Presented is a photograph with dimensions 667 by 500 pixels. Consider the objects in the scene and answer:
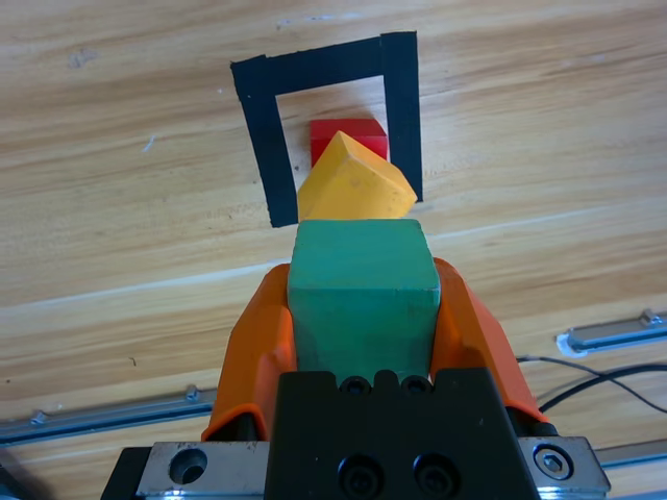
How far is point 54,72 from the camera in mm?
219

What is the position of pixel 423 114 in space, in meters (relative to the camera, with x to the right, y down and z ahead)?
(0.054, -0.083, 0.244)

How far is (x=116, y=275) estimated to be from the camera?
0.286m

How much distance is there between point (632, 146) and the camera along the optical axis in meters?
0.264

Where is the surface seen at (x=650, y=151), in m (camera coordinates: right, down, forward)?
(0.209, -0.067, 0.266)

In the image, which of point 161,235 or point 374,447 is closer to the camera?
point 374,447

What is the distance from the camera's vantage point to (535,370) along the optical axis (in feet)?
1.210

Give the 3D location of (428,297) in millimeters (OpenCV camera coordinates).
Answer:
(26, 12, 109)

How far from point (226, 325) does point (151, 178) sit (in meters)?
0.124

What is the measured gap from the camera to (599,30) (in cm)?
22.7

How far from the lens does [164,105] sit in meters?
0.231

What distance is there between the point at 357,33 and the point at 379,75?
25 millimetres

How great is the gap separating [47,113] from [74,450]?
31.6 centimetres

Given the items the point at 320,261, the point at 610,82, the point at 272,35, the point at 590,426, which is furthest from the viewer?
the point at 590,426

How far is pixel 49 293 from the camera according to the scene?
29.0cm

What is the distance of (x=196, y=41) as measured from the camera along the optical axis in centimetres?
21.6

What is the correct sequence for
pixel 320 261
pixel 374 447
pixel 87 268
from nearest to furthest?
pixel 374 447
pixel 320 261
pixel 87 268

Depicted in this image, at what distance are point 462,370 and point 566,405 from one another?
1.317 feet

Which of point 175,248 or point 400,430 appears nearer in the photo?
point 400,430

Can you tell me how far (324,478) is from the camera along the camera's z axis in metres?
0.062

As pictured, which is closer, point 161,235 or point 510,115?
point 510,115

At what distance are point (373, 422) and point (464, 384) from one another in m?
0.019

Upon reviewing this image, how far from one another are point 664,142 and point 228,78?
277 millimetres
